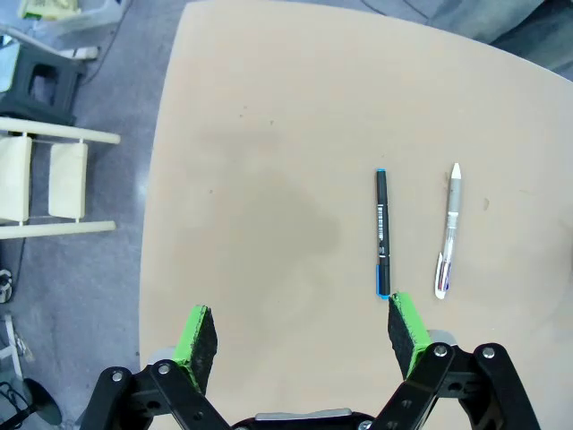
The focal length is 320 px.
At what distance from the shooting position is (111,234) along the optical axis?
1303mm

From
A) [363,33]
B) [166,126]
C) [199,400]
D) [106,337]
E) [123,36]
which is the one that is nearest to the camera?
[199,400]

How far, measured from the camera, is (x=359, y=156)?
0.32 m

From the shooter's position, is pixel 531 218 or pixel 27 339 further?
pixel 27 339

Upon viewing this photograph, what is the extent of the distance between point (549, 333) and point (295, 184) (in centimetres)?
39.3

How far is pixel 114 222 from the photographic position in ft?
4.24

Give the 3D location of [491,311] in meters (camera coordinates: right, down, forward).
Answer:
(0.243, 0.109, 0.317)

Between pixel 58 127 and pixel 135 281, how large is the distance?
2.402 ft

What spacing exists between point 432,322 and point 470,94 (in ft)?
0.84

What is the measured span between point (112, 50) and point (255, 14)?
1.33 m

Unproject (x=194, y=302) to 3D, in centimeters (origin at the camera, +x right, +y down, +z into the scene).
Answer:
(-10.3, 9.4, 34.9)

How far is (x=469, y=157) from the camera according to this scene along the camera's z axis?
0.30m

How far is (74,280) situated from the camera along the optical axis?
1350 millimetres

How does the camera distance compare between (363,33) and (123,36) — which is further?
(123,36)

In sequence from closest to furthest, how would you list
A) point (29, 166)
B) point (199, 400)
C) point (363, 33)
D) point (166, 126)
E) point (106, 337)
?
1. point (199, 400)
2. point (363, 33)
3. point (166, 126)
4. point (29, 166)
5. point (106, 337)

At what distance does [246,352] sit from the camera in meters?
0.35

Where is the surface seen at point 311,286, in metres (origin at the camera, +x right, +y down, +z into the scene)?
(0.027, 0.070, 0.334)

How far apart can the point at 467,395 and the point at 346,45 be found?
328mm

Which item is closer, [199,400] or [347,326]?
[199,400]

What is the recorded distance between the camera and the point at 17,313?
1430 mm

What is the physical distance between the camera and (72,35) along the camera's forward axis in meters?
1.25

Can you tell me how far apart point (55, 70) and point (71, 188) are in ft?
2.26

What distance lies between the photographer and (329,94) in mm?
313
